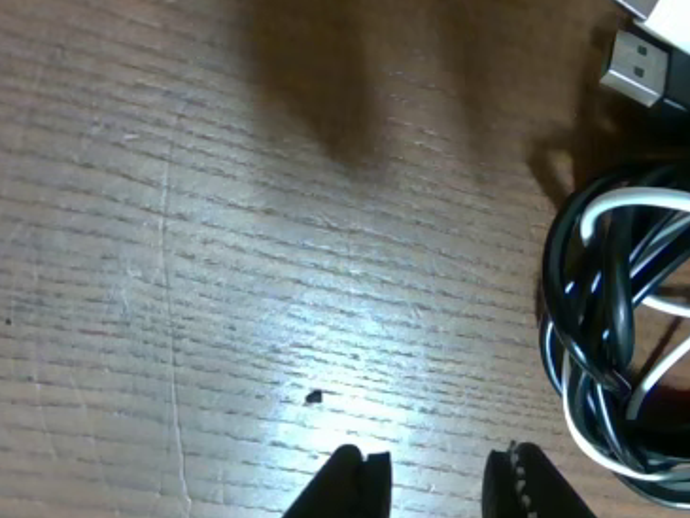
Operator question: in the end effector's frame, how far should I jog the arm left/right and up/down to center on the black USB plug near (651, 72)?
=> 4.3cm to the right, 5.2cm up
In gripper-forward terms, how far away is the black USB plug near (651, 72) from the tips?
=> About 5.6cm
